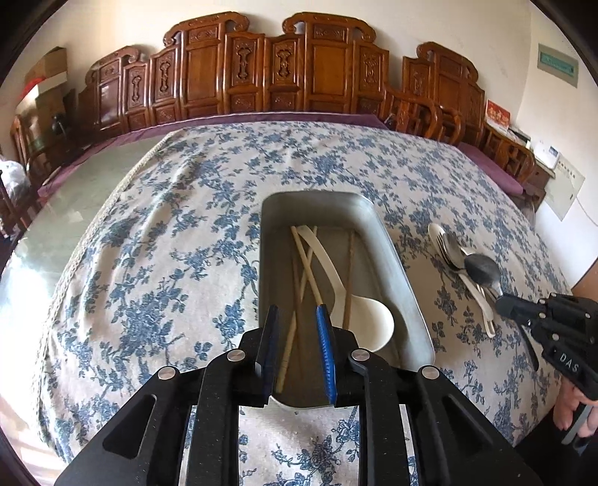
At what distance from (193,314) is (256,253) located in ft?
0.32

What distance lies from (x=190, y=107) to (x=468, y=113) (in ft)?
5.84

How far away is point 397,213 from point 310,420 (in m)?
0.30

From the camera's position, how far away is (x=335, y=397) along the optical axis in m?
0.06

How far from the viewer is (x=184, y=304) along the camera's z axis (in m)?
0.21

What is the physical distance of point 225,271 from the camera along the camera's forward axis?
23.8cm

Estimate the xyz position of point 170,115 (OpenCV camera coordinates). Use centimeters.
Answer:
(-75.5, -82.0, 101.6)

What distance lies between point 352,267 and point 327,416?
0.509 feet

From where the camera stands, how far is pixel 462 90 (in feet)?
3.05

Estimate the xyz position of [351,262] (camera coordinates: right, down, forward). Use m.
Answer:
(0.059, 0.009, 0.252)

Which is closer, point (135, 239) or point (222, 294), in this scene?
point (222, 294)

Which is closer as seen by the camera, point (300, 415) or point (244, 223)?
point (300, 415)

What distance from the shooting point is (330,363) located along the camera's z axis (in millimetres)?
77

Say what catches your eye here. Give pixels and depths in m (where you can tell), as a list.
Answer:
- purple underlay [262,120]
- grey metal tray [392,258]: 0.198 m
- white plastic ladle [368,325]

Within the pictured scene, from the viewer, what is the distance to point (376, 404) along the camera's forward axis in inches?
2.16

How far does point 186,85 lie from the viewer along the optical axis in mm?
926

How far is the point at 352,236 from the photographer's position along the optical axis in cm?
27.7

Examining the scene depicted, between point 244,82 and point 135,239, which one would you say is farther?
point 244,82
